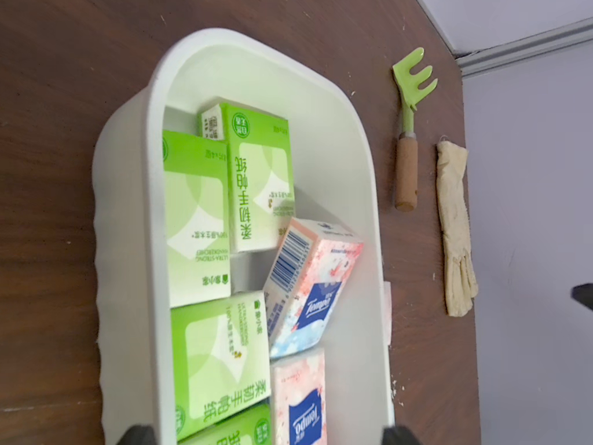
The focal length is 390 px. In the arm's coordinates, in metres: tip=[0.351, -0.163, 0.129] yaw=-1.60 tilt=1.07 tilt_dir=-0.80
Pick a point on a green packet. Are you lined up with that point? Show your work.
Green packet: at (218, 331)
Spot straight below the gripper: (166, 399)
Offset right in the image ≈ 0.051 m
Offset up in the image ≈ 0.013 m
Image right, in the arm's axes = (cos(yaw), sin(yaw)) = (cos(-1.60), sin(-1.60)) = (-0.029, -1.000)
Image up, in the arm's axes = (-sin(yaw), cos(yaw)) = (1.000, -0.029)
Move = offset right * image right + offset up * image up = 0.051 * (-0.029, -1.000) + 0.013 * (1.000, -0.029) = (0.012, -0.051) m
New position = tip + move = (0.351, -0.163) + (0.012, -0.051) = (0.363, -0.214) m
Distance to move = sqrt(0.012^2 + (-0.051)^2) = 0.052 m
Lined up (within 0.02 m)? 0.052 >= 0.02, so no
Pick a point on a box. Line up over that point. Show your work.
Box: at (256, 133)
Spot straight below the gripper: (166, 399)
Offset right in the image ≈ 0.072 m
Offset up in the image ≈ 0.110 m
Image right, in the arm's axes = (cos(yaw), sin(yaw)) = (cos(-1.60), sin(-1.60)) = (-0.029, -1.000)
Image up, in the arm's axes = (-sin(yaw), cos(yaw)) = (1.000, -0.029)
Move = offset right * image right + offset up * image up = 0.072 * (-0.029, -1.000) + 0.110 * (1.000, -0.029) = (0.108, -0.075) m
New position = tip + move = (0.351, -0.163) + (0.108, -0.075) = (0.459, -0.238) m
Distance to move = sqrt(0.108^2 + (-0.075)^2) = 0.131 m
Lined up before moving (within 0.02 m)? 0.131 >= 0.02, so no
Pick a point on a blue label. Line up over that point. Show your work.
Blue label: at (306, 413)
Spot straight below the gripper: (166, 399)
Offset right in the image ≈ 0.125 m
Offset up in the image ≈ -0.034 m
Image right, in the arm's axes = (cos(yaw), sin(yaw)) = (cos(-1.60), sin(-1.60)) = (-0.029, -1.000)
Image up, in the arm's axes = (-sin(yaw), cos(yaw)) = (1.000, -0.029)
Move = offset right * image right + offset up * image up = 0.125 * (-0.029, -1.000) + (-0.034) * (1.000, -0.029) = (-0.038, -0.124) m
New position = tip + move = (0.351, -0.163) + (-0.038, -0.124) = (0.313, -0.287) m
Distance to move = sqrt((-0.038)^2 + (-0.124)^2) = 0.130 m
Lined up before moving (within 0.02 m)? 0.130 >= 0.02, so no
